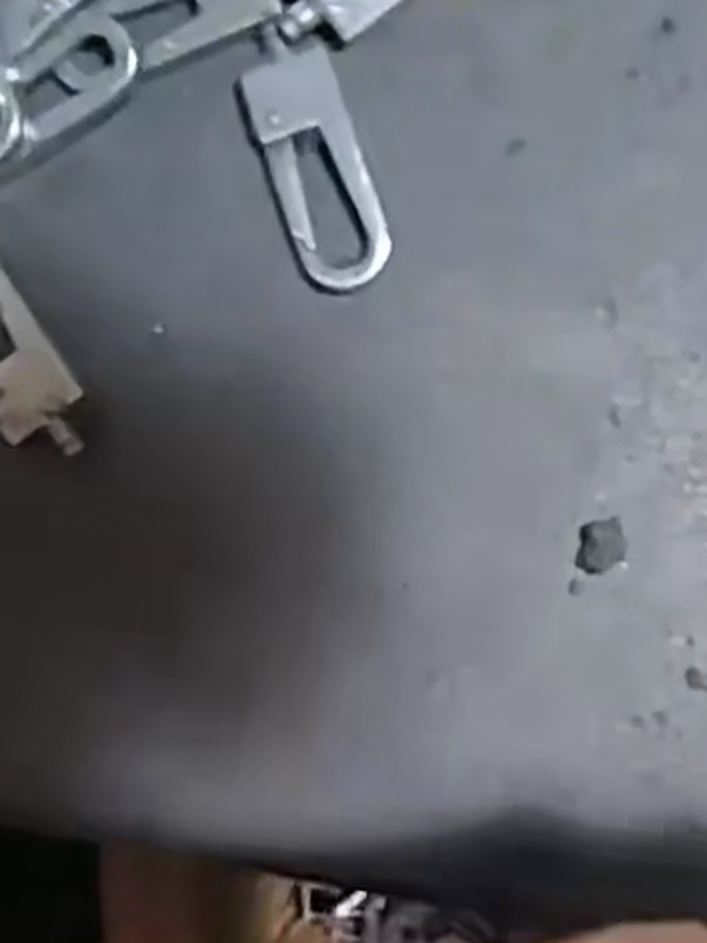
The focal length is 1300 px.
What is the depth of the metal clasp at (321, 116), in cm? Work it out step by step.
Edges: (272, 37), (359, 290)
Real size ≈ 4.2 cm
Apparent size = √((359 - 272)² + (290 - 37)²) = 268 px
Distance = focal length × real size / apparent size = 1300 × 4.2 / 268 = 20.4 cm
